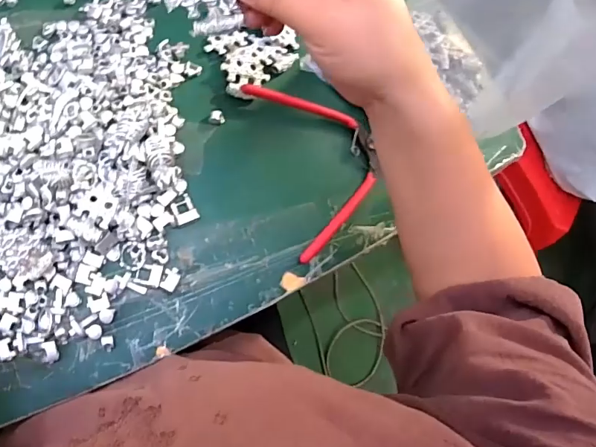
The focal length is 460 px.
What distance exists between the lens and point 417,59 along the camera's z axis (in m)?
0.213

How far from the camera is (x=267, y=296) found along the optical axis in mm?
343

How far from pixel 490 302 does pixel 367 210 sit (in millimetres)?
144

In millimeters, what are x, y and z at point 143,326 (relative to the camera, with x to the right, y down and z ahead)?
(-108, 74, 306)

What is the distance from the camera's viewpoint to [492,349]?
0.230 meters

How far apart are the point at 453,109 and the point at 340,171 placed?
168 millimetres

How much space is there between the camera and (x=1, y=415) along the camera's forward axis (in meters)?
0.252

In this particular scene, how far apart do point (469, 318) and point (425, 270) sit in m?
0.060

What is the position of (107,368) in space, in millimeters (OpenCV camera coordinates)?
(-130, 104, 290)

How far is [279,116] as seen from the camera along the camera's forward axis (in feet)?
1.249

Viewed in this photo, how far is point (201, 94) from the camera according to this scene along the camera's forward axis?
1.178ft

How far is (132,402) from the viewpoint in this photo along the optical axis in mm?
211

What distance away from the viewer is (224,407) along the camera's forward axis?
20.2 centimetres

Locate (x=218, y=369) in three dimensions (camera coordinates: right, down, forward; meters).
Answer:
(-0.039, 0.076, 0.227)

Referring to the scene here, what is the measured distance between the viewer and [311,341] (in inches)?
42.99

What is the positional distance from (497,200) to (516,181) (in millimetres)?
733

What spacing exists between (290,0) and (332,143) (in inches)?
7.68
